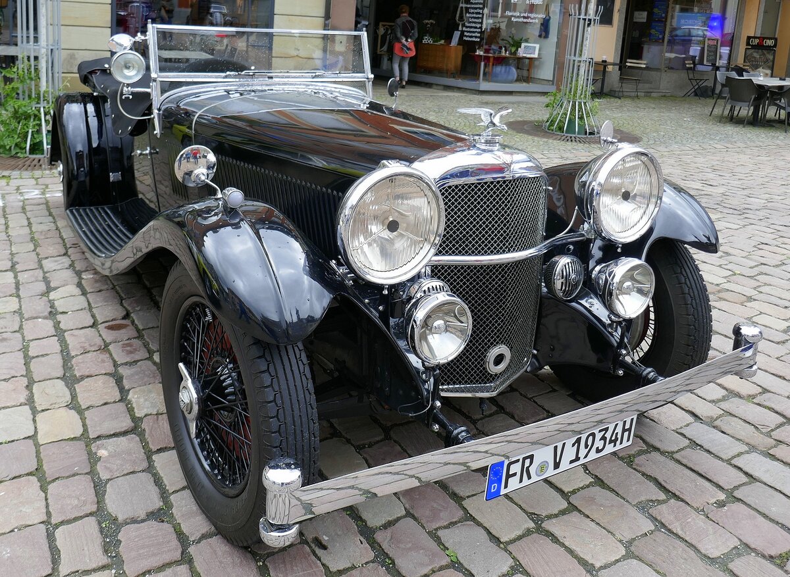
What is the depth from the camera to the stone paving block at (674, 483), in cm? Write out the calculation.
Opposite edges: (641, 455), (713, 502)
Real span across the line of sight ≈ 30.3 cm
Span in the image = sqrt((713 - 641)^2 + (502 - 455)^2) = 86 px
Focal length ≈ 730 px
Distance from the camera = focal length * real span / span in the image = 730 * 30.3 / 86 = 257.2 cm
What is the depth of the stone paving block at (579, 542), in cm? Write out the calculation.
Opposite edges: (557, 517), (614, 560)
Real span across the line of sight ≈ 22.1 cm
Span in the image = sqrt((614 - 557)^2 + (560 - 517)^2) = 71 px
Distance from the camera = focal length * real span / span in the image = 730 * 22.1 / 71 = 227.2 cm
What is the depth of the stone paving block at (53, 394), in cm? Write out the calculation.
Opposite edges: (34, 400), (70, 393)
Real span across the line of sight ≈ 14.6 cm
Span in the image = sqrt((70 - 34)^2 + (400 - 393)^2) = 37 px
Distance from the camera = focal length * real span / span in the image = 730 * 14.6 / 37 = 288.1 cm
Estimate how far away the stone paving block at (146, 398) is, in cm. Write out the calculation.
Opposite edges: (128, 399), (162, 393)
Real span across the line of sight ≈ 13.7 cm
Span in the image = sqrt((162 - 128)^2 + (399 - 393)^2) = 35 px
Distance from the camera = focal length * real span / span in the image = 730 * 13.7 / 35 = 285.7 cm
